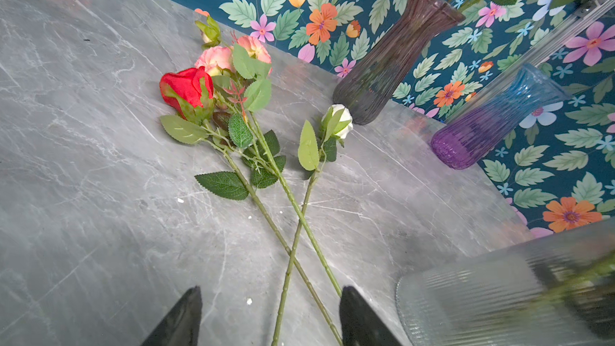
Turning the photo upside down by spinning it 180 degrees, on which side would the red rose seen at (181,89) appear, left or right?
right
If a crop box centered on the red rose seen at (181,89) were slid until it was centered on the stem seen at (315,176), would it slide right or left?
right
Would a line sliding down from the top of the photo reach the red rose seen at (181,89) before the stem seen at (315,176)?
yes
